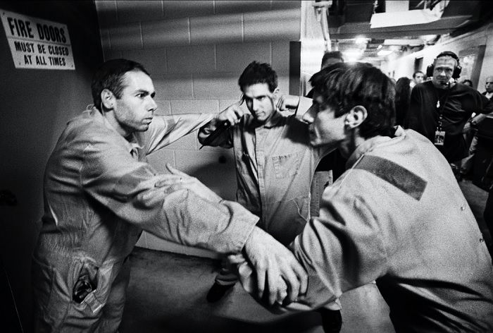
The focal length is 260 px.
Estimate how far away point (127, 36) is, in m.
2.61
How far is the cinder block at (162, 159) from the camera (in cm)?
282.6
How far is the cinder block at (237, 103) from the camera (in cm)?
247.9
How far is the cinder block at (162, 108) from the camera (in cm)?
269.1
